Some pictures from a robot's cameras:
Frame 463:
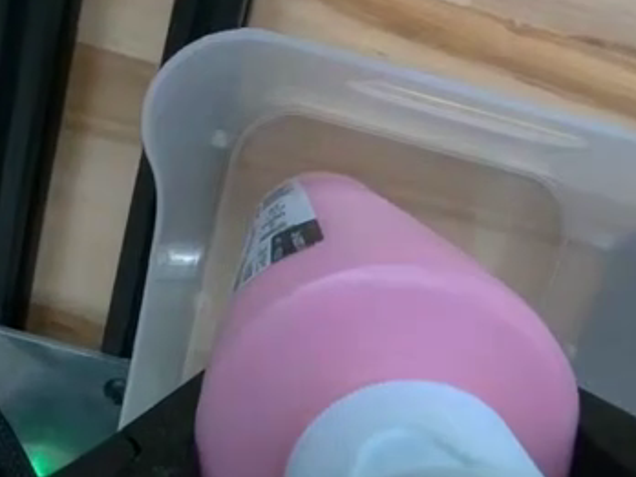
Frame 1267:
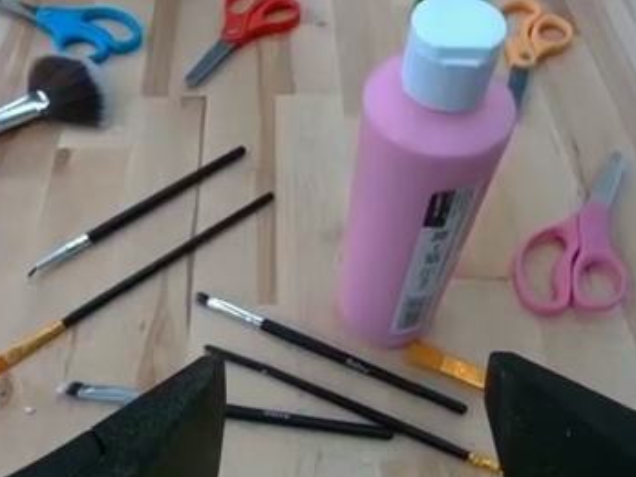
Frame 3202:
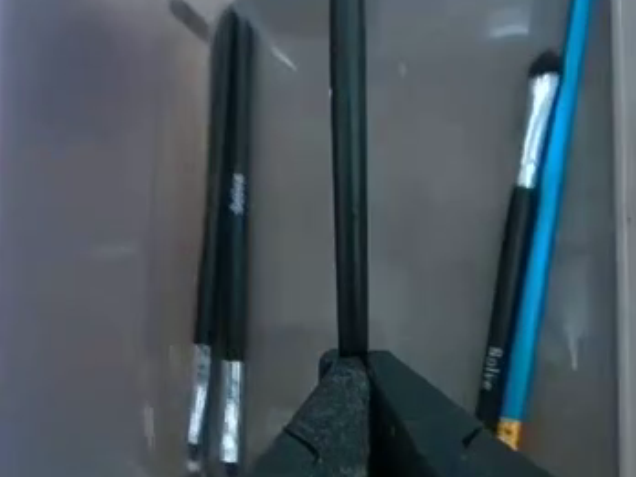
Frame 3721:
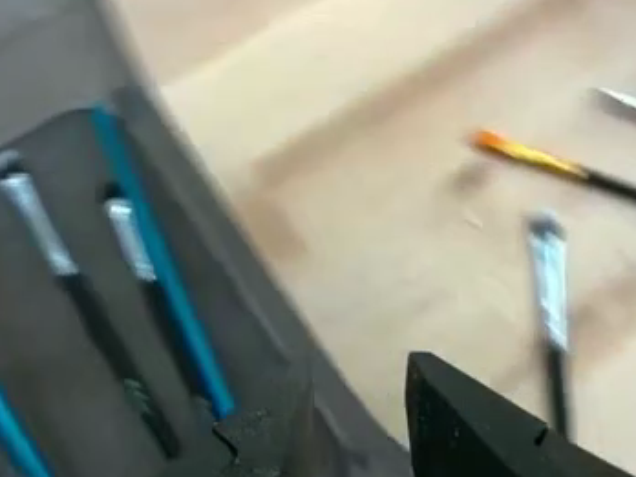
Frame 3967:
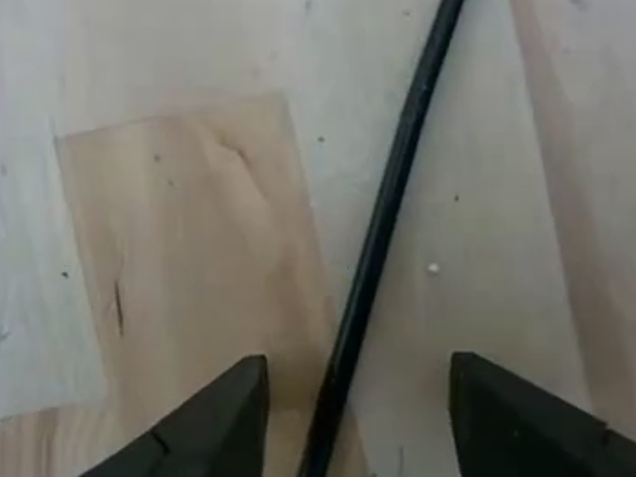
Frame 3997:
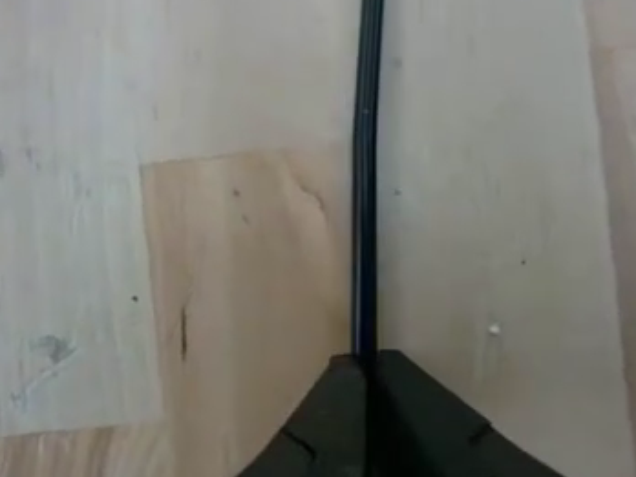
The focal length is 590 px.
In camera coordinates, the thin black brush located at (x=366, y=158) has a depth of 10.0 cm.
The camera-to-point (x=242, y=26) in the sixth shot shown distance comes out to 10.1 cm.
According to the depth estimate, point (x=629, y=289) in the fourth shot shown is 21.9 cm from the camera.
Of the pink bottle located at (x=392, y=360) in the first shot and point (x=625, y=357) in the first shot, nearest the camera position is the pink bottle located at (x=392, y=360) in the first shot.
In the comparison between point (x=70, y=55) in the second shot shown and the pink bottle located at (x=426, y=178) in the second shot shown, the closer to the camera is the pink bottle located at (x=426, y=178) in the second shot shown.
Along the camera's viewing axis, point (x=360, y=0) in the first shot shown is 19.9 cm out.
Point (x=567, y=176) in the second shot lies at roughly 35.9 cm from the camera.
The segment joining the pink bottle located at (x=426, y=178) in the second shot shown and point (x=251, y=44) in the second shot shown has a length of 27.1 cm.
